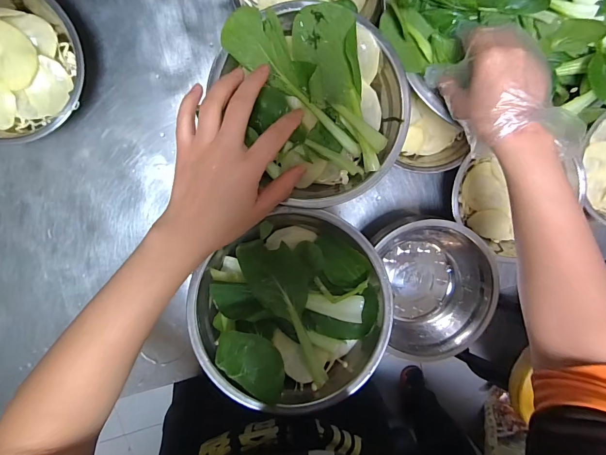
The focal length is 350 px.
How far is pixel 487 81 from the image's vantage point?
33.0 cm

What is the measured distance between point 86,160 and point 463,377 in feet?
5.194

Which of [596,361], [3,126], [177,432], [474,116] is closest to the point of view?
[596,361]

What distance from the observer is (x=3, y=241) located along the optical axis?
0.498 meters

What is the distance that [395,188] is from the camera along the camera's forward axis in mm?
547

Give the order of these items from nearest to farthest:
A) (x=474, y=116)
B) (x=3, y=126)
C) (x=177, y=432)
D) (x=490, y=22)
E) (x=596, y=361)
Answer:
(x=596, y=361), (x=474, y=116), (x=490, y=22), (x=3, y=126), (x=177, y=432)

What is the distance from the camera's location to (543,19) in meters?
0.371

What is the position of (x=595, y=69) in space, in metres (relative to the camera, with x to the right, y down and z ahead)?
(0.322, -0.174, 0.390)

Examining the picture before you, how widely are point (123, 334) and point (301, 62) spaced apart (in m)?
0.288

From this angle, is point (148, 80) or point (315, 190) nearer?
point (315, 190)

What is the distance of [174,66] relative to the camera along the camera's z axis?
19.44 inches

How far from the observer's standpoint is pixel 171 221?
0.288 meters

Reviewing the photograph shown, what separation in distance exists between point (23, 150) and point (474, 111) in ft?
1.840

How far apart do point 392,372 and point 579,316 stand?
120.6cm

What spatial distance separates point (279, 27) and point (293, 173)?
0.468ft

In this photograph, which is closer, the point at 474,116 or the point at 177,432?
the point at 474,116

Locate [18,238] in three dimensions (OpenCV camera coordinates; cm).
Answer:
(-40.2, 1.6, 49.9)

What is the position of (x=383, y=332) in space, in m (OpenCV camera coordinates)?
(0.077, 0.101, 0.342)

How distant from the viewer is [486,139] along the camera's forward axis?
0.340 m

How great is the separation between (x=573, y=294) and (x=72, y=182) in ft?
1.969

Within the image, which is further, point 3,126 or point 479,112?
point 3,126

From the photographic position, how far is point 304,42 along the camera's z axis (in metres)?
0.340

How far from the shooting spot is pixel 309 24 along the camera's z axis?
33.9 centimetres
